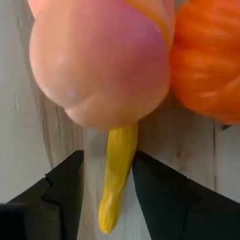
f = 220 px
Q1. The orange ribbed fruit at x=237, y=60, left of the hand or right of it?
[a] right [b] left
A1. a

